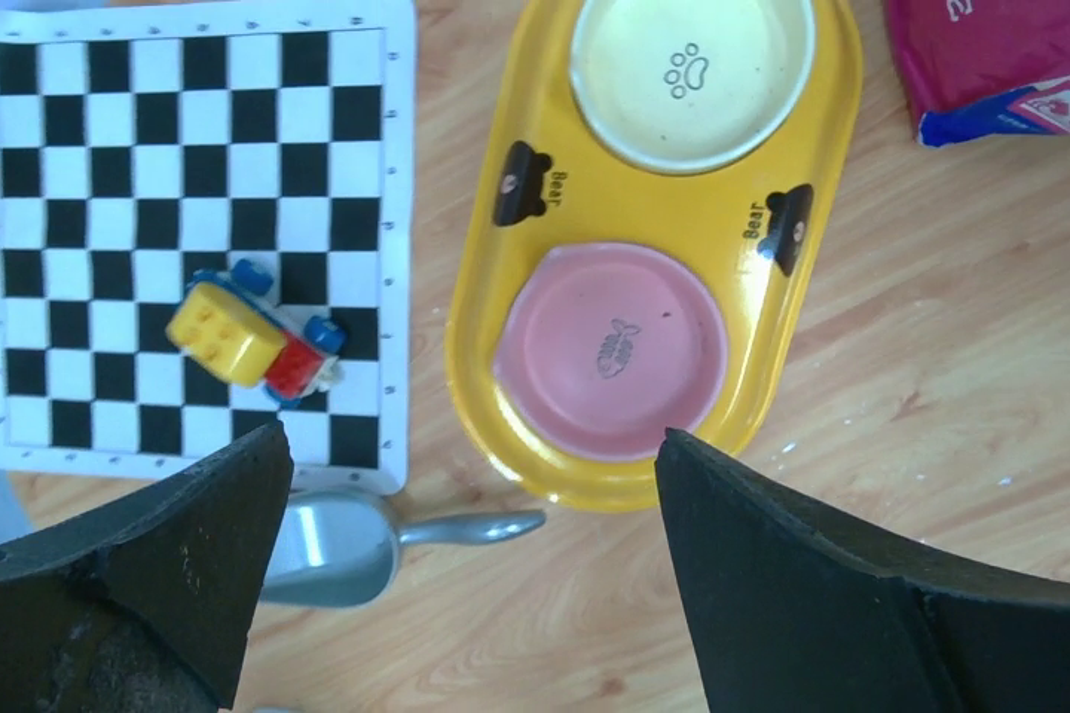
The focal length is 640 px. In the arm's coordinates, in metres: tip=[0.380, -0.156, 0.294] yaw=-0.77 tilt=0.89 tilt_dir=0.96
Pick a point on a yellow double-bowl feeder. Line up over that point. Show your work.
Yellow double-bowl feeder: pixel (673, 119)
Spot straight below the gripper: (548, 384)
Gap right in the picture ≈ 0.070 m
Gap up in the picture ≈ 0.154 m
Picture right, in the arm's axes = (cos(yaw), sin(yaw)) = (cos(-0.77), sin(-0.77)) = (0.718, -0.696)
Picture up, in the arm's axes = (-sin(yaw), cos(yaw)) = (0.696, 0.718)
Move = gap right × picture right + gap up × picture up = 0.070 × (0.718, -0.696) + 0.154 × (0.696, 0.718) = (0.157, 0.062) m
Target = tip + move = (0.380, -0.156) + (0.157, 0.062) = (0.537, -0.094) m
Length of the move = √(0.157² + 0.062²) = 0.169 m
Lined up to begin with (within 0.02 m)? 0.169 ≥ 0.02, so no
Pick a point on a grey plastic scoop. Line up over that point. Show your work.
Grey plastic scoop: pixel (347, 535)
Spot straight below the gripper: (548, 384)
Gap right in the picture ≈ -0.139 m
Gap up in the picture ≈ -0.110 m
Picture right, in the arm's axes = (cos(yaw), sin(yaw)) = (cos(-0.77), sin(-0.77)) = (0.718, -0.696)
Picture up, in the arm's axes = (-sin(yaw), cos(yaw)) = (0.696, 0.718)
Move = gap right × picture right + gap up × picture up = -0.139 × (0.718, -0.696) + (-0.110) × (0.696, 0.718) = (-0.176, 0.018) m
Target = tip + move = (0.380, -0.156) + (-0.176, 0.018) = (0.204, -0.138) m
Length of the move = √((-0.176)² + 0.018²) = 0.177 m
Lined up to begin with (within 0.02 m)? 0.177 ≥ 0.02, so no
